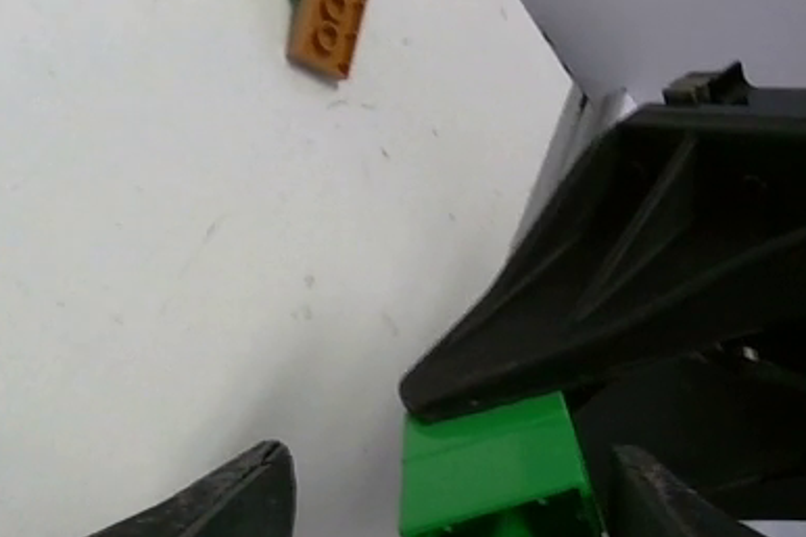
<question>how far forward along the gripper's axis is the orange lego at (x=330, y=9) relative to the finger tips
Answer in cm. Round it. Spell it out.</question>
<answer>Thirty-one centimetres.</answer>
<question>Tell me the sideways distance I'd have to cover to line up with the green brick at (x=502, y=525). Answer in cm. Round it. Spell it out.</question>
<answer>One centimetre right.</answer>
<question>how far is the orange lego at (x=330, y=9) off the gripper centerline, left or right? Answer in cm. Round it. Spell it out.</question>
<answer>Seven centimetres left.</answer>
